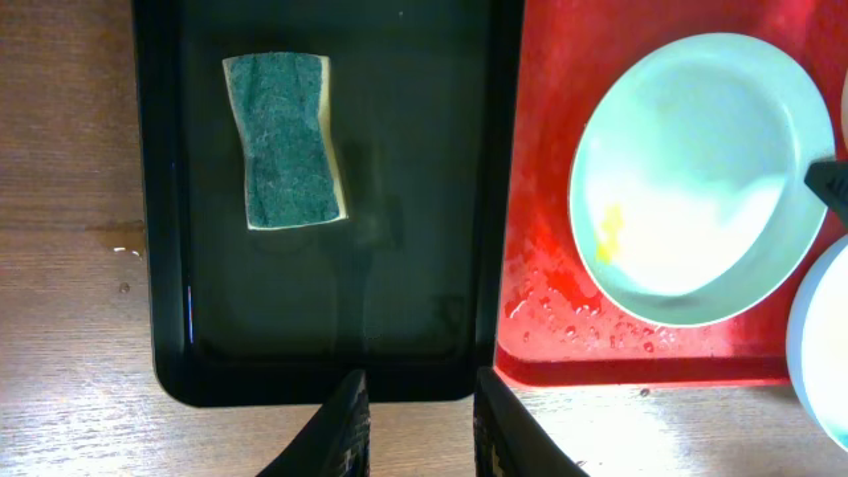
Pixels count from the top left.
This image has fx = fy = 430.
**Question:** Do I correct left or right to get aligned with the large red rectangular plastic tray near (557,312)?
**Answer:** Right.

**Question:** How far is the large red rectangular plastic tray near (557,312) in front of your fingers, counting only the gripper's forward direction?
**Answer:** 174 mm forward.

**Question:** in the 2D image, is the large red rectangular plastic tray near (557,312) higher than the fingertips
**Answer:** Yes.

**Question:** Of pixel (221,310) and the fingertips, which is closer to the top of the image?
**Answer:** Pixel (221,310).

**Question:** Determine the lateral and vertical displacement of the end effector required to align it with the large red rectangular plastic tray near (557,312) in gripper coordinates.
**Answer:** 92 mm right, 104 mm down.

